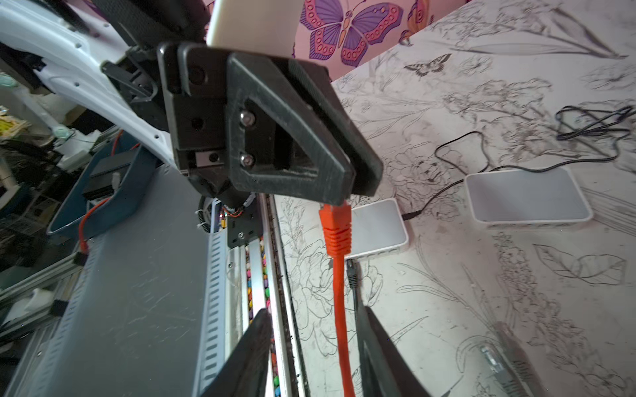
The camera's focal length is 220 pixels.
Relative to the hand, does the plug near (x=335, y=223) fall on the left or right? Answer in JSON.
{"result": "right"}
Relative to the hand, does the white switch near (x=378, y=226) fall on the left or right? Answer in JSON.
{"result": "right"}
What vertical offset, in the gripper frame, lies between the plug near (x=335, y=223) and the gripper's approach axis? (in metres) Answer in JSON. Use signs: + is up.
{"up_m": 0.033}
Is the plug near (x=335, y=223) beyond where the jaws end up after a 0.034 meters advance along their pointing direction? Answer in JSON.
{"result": false}
